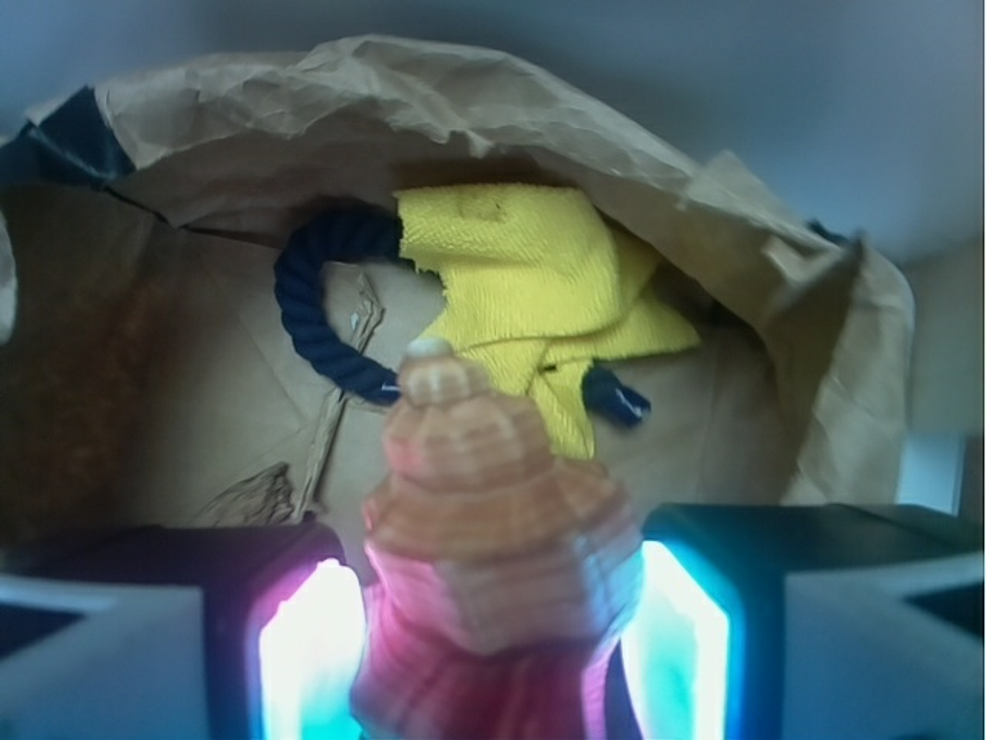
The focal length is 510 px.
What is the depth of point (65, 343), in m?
0.18
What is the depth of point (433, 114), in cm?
12.7
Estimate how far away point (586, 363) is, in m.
0.18
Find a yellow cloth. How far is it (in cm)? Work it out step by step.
Location: (546, 284)
Edges: (423, 188), (614, 358)
Apparent size = √((614 − 423)² + (358 − 188)²) = 256 px
True size ≈ 8.9 cm
Distance = focal length × true size ÷ apparent size = 510 × 8.9 ÷ 256 = 17.7 cm
